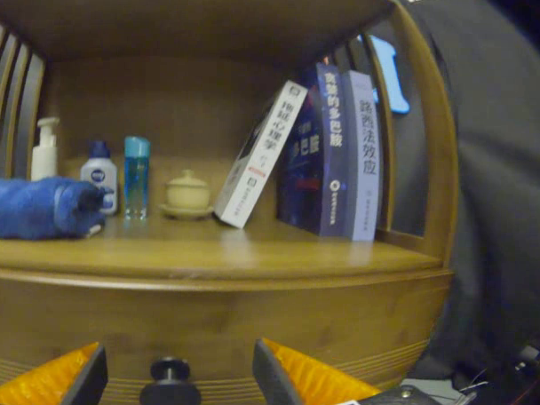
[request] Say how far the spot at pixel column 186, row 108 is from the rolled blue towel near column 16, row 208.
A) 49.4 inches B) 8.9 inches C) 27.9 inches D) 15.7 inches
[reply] D)
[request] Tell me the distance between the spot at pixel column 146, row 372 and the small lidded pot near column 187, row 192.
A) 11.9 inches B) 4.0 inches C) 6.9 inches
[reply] A)
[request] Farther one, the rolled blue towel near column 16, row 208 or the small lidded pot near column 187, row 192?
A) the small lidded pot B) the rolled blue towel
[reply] A)
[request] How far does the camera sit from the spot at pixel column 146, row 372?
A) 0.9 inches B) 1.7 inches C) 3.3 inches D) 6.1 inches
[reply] D)
